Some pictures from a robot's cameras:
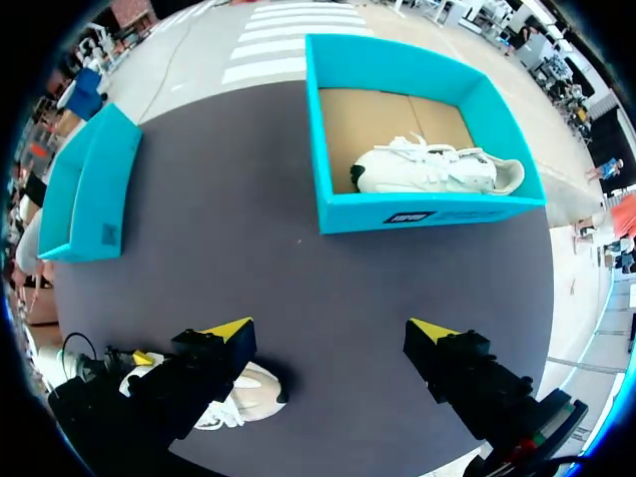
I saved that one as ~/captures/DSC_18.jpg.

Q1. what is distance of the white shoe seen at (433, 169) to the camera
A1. Approx. 23 cm

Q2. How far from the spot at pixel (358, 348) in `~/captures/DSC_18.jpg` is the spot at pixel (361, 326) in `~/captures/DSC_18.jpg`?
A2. Approx. 4 cm

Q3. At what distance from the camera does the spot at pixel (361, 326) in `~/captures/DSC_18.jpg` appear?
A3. Approx. 29 cm

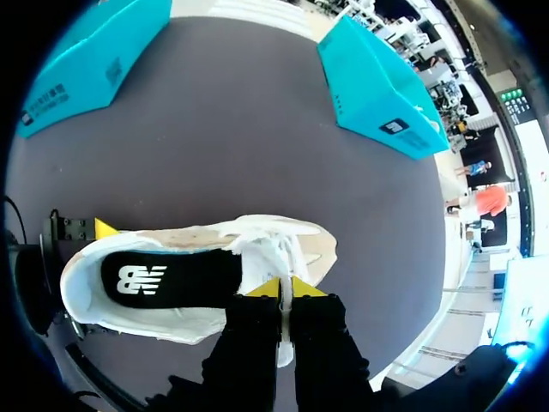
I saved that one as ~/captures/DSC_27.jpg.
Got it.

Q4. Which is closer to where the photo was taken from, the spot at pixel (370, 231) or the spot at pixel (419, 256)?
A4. The spot at pixel (370, 231)

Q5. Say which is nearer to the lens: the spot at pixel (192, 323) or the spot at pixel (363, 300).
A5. The spot at pixel (192, 323)

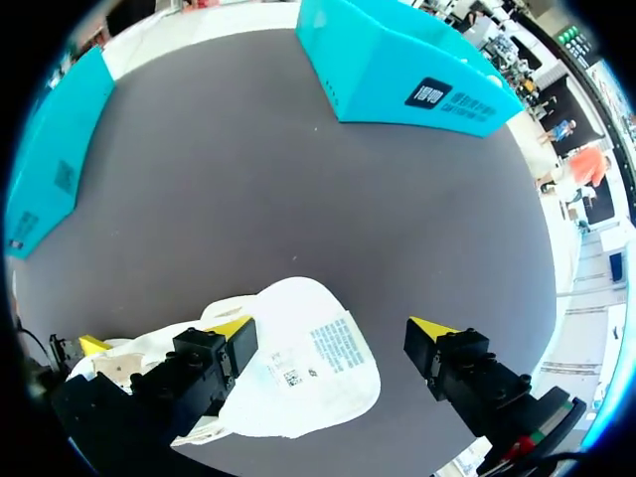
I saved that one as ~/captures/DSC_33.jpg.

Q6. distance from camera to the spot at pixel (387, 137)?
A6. Approx. 25 cm

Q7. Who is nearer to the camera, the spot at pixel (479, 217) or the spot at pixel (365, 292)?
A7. The spot at pixel (365, 292)

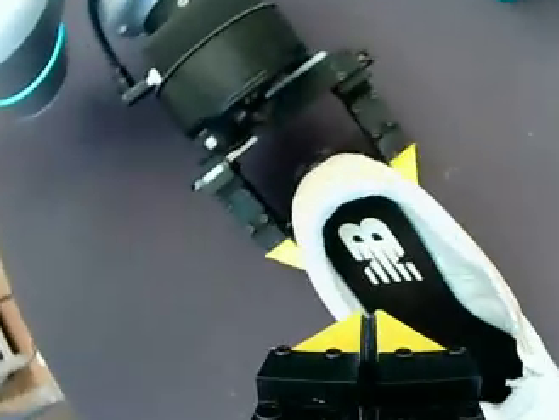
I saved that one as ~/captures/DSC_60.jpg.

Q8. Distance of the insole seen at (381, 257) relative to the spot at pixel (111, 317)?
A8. Approx. 27 cm

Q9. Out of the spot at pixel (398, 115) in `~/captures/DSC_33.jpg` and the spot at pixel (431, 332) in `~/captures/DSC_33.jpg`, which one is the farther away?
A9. The spot at pixel (398, 115) in `~/captures/DSC_33.jpg`

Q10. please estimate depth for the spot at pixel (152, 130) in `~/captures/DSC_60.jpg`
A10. Approx. 31 cm

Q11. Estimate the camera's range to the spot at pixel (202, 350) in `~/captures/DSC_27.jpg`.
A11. Approx. 17 cm

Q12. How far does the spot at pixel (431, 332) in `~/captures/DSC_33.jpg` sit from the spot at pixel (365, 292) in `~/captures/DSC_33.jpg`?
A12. Approx. 12 cm

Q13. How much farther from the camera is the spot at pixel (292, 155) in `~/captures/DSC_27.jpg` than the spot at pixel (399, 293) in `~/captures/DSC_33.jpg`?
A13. 5 cm

